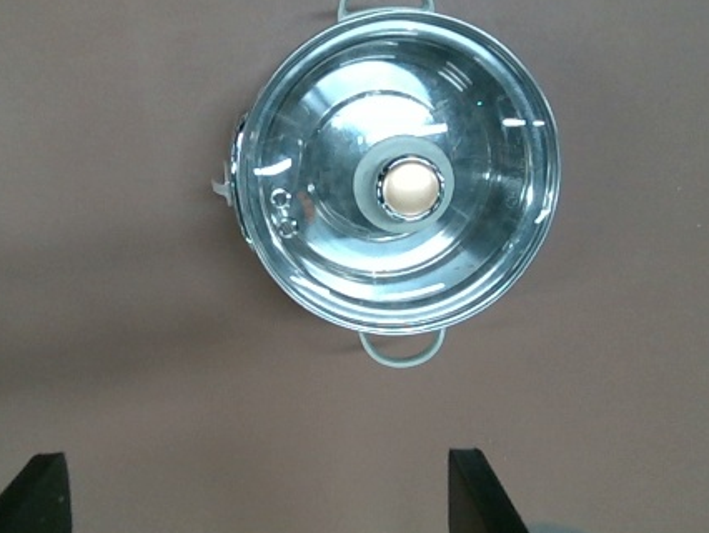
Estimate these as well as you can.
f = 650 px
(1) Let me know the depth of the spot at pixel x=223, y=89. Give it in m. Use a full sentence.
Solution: The spot at pixel x=223, y=89 sits 0.574 m from the camera.
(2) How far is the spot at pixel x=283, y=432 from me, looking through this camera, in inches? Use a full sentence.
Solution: Along the camera's viewing axis, the spot at pixel x=283, y=432 is 25.8 in out.
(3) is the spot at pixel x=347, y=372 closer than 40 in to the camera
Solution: Yes
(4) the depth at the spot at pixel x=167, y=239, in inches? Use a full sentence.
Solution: The z-distance from the camera to the spot at pixel x=167, y=239 is 23.7 in.
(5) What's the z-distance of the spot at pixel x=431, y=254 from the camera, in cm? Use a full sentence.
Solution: Looking through the camera, the spot at pixel x=431, y=254 is about 55.8 cm away.
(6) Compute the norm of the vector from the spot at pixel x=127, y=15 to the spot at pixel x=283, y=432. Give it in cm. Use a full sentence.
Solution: In the real scene, the spot at pixel x=127, y=15 and the spot at pixel x=283, y=432 are separated by 42.6 cm, point to point.
